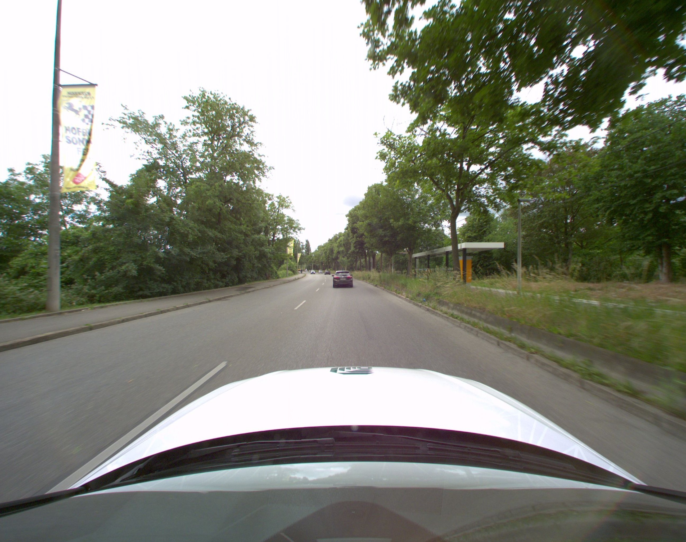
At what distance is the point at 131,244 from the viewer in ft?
42.3

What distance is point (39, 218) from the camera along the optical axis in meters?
16.0

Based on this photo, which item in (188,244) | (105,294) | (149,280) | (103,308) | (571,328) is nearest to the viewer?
(571,328)

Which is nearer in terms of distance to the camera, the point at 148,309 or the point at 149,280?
the point at 148,309

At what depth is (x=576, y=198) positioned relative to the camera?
20.5m

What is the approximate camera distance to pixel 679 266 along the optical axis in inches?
689

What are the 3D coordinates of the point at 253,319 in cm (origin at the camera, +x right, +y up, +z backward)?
(-298, -155, -810)

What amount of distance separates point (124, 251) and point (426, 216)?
59.3 ft

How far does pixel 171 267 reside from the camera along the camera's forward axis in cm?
1466

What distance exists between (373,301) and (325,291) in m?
7.10

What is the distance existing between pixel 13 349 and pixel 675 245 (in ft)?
104

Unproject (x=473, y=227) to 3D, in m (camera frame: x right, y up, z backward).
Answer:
(18.38, 6.00, -37.44)

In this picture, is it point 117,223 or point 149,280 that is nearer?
point 117,223

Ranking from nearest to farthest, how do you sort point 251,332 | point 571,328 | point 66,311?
point 571,328
point 251,332
point 66,311

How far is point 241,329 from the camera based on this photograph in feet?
22.0

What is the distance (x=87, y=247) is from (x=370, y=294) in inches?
658

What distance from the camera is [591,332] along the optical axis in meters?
3.75

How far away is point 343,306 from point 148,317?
704cm

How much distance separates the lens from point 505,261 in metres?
39.1

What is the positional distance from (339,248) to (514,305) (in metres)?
52.8

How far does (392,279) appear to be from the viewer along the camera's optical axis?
18.6m

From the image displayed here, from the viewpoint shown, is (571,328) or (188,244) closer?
(571,328)

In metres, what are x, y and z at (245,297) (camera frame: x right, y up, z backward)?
(-6.09, -1.65, -15.22)
